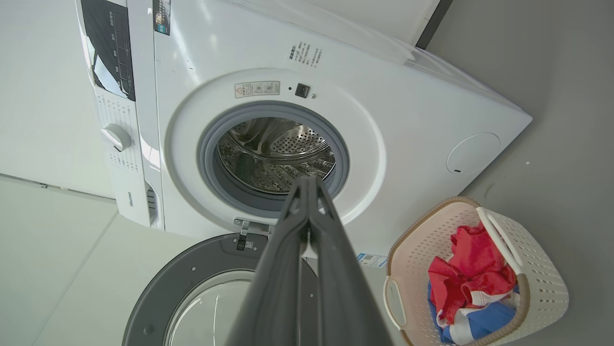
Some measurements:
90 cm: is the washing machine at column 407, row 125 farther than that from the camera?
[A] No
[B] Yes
[A]

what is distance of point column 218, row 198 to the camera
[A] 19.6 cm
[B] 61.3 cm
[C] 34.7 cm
[B]

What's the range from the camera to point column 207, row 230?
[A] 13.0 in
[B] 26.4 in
[B]

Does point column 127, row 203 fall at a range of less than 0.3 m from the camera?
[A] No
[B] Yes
[A]

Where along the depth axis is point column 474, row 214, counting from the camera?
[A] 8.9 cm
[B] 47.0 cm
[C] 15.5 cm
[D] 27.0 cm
[B]

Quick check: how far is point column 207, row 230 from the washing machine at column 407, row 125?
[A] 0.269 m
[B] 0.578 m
[B]

